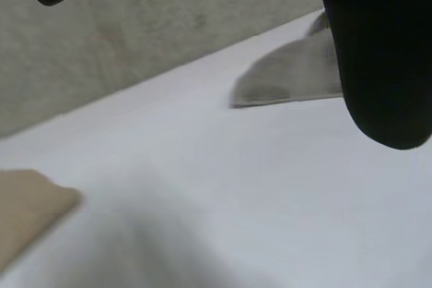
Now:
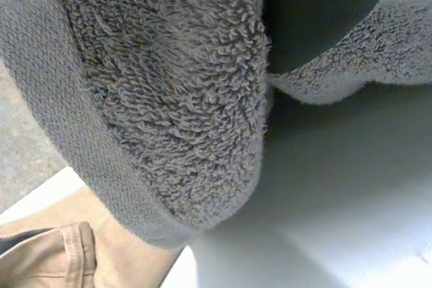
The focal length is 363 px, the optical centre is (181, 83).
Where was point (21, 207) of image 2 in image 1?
out of view
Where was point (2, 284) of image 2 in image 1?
out of view
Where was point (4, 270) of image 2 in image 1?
out of view
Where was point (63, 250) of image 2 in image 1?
out of view
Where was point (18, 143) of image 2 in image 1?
out of view
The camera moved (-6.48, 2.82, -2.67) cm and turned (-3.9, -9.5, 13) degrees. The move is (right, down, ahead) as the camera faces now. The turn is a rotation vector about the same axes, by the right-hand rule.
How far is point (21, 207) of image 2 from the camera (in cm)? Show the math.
Same point in image 1: out of view, so can't triangulate
Depth by eye ~ 57.0 cm
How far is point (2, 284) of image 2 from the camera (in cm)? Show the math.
Same point in image 1: out of view, so can't triangulate
Depth by eye ~ 25.1 cm
